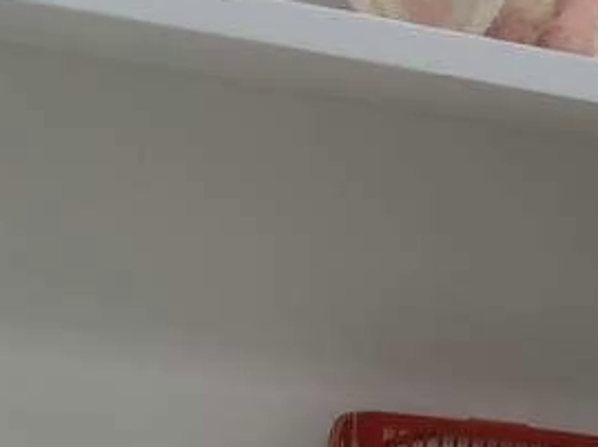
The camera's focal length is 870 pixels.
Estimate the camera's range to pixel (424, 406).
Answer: From the viewpoint of this photo, pixel (424, 406) is 61.6 centimetres away.
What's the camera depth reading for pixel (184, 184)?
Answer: From where the picture was taken, pixel (184, 184) is about 60.8 centimetres away.
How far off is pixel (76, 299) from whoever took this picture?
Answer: Pixel (76, 299) sits 61.5 centimetres from the camera.
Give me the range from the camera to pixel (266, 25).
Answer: The camera's distance to pixel (266, 25) comes out to 36.3 centimetres.
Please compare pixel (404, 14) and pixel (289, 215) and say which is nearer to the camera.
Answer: In this photo, of pixel (404, 14) and pixel (289, 215), the one closer to the camera is pixel (404, 14).
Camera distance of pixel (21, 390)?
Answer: The camera sees pixel (21, 390) at a depth of 62.1 centimetres.
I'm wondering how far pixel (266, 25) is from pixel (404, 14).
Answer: Between pixel (404, 14) and pixel (266, 25), the distance is 7.0 centimetres.
